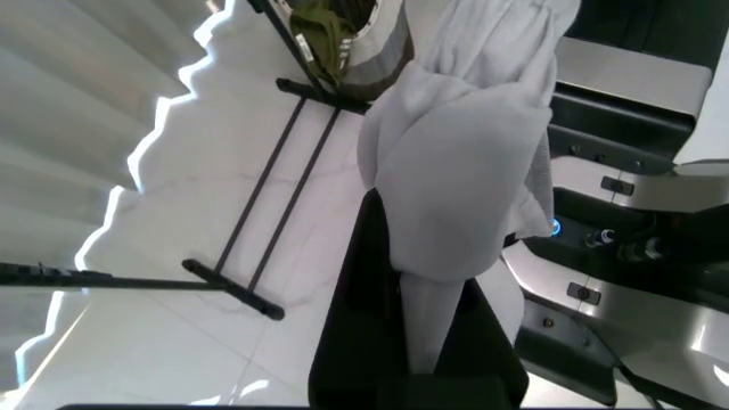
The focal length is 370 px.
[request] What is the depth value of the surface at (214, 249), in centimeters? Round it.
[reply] 125 centimeters
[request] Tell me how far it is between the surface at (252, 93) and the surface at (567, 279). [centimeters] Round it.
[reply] 131 centimeters
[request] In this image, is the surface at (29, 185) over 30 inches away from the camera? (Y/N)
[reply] Y
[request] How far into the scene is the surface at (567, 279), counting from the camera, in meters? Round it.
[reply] 0.33 meters
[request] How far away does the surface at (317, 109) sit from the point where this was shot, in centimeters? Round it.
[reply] 129 centimeters
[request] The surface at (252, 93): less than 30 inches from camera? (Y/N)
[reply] N
